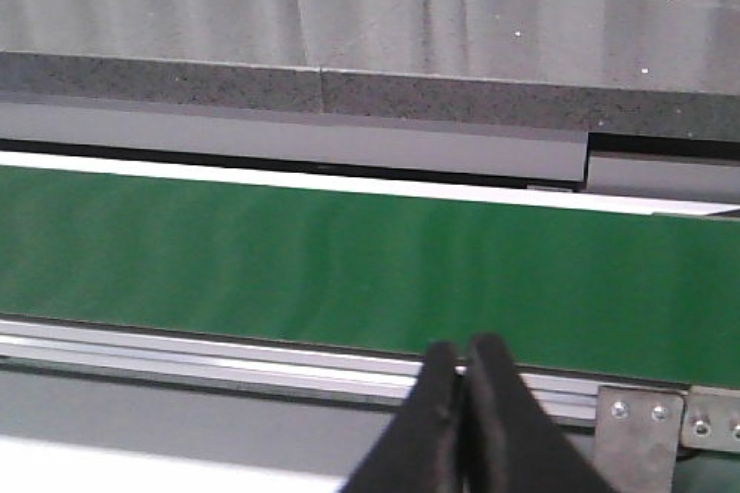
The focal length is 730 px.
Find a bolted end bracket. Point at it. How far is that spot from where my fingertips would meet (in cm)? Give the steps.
Where the fingertips would meet: at (477, 395), depth ≈ 11.7 cm
Bolted end bracket: at (636, 420), depth ≈ 29.8 cm
Forward = object depth - fingertip depth = 29.8 - 11.7 = 18.1 cm
Right of the fingertips ≈ 6.9 cm
Down from the fingertips ≈ 6.0 cm
Straight-line distance = √(forward² + right² + down²) = √(18.1² + 6.9² + 6.0²) = 20.3 cm
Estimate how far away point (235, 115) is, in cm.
63.3
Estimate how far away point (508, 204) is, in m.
0.436
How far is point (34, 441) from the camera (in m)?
0.357
